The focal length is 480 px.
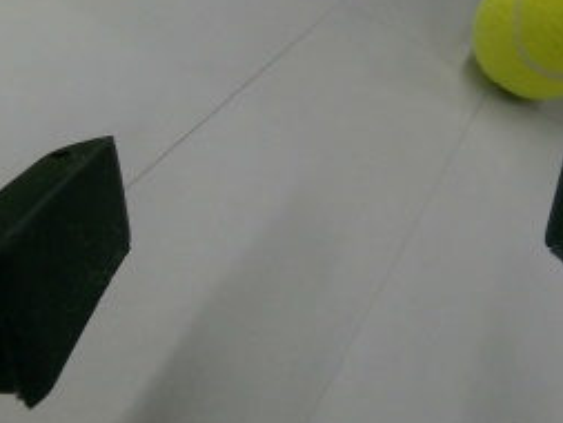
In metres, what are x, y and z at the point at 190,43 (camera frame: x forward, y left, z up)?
(0.219, 0.041, 0.076)

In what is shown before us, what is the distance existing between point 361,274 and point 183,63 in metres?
0.120

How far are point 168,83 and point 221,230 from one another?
7.4 centimetres

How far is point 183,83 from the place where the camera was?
204mm

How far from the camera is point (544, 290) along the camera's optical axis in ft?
0.587

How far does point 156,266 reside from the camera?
0.156 m

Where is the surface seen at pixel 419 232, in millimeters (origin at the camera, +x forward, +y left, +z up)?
(184, -53, -8)

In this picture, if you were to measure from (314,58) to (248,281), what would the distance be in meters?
0.123

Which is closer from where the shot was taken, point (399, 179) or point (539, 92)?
point (399, 179)

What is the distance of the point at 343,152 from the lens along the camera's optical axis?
20.0 centimetres

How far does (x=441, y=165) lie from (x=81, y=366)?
0.512ft

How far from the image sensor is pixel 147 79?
202mm

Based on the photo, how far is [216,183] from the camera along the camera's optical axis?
0.179 metres

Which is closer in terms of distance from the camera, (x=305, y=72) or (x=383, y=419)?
(x=383, y=419)

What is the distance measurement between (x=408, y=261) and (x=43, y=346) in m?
0.136

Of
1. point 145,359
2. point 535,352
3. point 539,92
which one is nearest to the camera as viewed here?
point 145,359

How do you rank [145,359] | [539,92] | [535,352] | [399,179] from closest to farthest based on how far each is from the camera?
[145,359]
[535,352]
[399,179]
[539,92]

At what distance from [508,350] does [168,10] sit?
0.675 ft

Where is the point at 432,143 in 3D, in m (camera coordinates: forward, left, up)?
(0.214, -0.068, 0.031)

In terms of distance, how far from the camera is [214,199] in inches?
6.88

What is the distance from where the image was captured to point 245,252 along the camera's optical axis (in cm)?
16.5

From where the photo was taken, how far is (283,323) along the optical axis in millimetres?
153

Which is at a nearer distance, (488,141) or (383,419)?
(383,419)
